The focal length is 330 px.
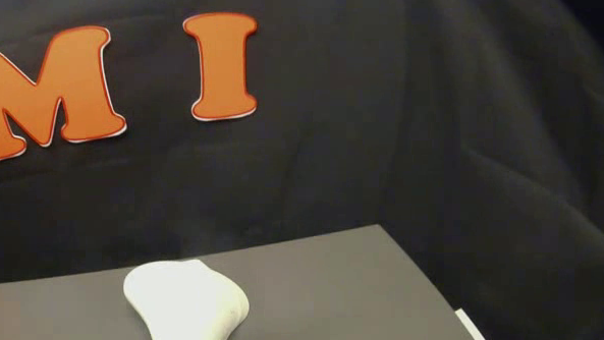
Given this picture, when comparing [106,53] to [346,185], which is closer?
[106,53]

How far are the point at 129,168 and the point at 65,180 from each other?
179mm

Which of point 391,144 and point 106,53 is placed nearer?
point 106,53

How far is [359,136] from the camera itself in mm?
1104

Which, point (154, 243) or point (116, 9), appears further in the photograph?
point (154, 243)

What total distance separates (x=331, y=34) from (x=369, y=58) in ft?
0.528

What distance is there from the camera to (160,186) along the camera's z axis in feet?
2.791

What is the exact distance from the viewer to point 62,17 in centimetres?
52.0

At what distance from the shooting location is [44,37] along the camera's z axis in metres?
0.512

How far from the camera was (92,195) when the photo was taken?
2.451 feet

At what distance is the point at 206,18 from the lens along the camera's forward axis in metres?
0.710

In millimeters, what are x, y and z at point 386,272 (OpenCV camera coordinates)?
(109, 130, 370)

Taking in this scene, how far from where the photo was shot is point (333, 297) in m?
0.324

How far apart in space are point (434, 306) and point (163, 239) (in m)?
0.842

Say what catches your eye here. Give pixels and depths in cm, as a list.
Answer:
- dark grey tabletop (350, 310): 30.9 cm

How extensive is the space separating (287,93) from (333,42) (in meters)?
0.239

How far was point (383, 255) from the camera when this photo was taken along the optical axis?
0.400m

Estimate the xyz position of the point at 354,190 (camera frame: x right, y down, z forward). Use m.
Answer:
(0.199, 0.079, 1.208)
